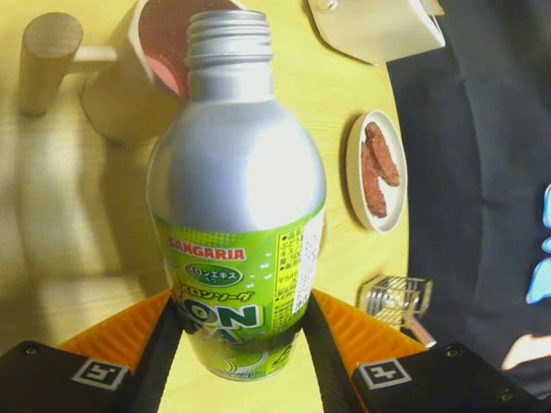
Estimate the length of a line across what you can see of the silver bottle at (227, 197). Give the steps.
Real size ≈ 5.7 cm
Edge pixels: (151, 217), (324, 172)
Apparent size = √((324 - 151)² + (217 - 172)²) = 179 px
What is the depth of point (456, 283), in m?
0.538
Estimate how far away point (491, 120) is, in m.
0.481
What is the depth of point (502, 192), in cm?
47.2
